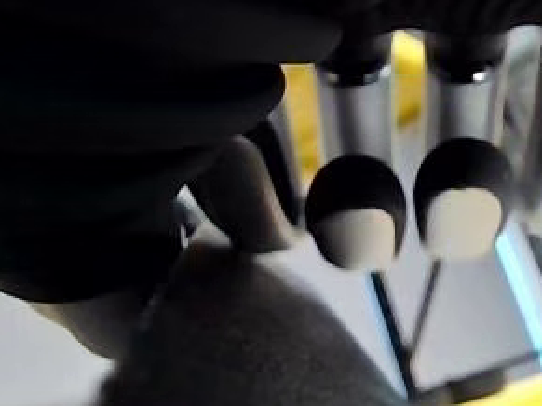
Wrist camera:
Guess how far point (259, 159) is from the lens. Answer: That's 10.6 cm.
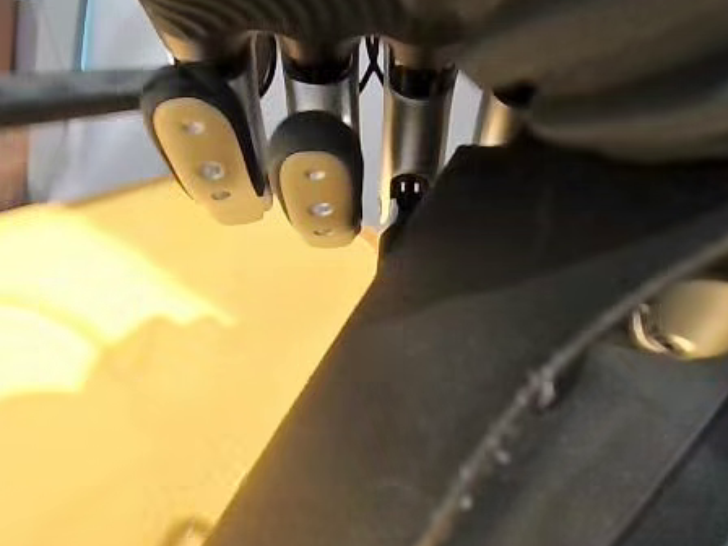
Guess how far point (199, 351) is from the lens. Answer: That's 23.2 cm.
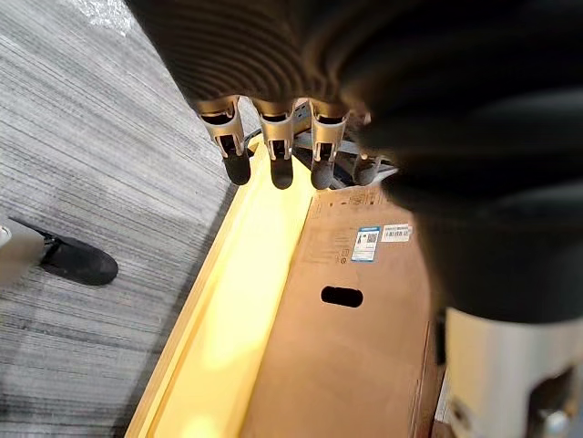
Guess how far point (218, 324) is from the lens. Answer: That's 44.9 cm.
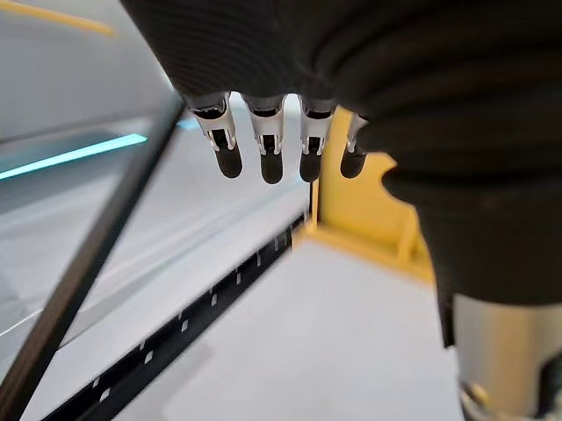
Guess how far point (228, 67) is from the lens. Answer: That's 7.1 cm.
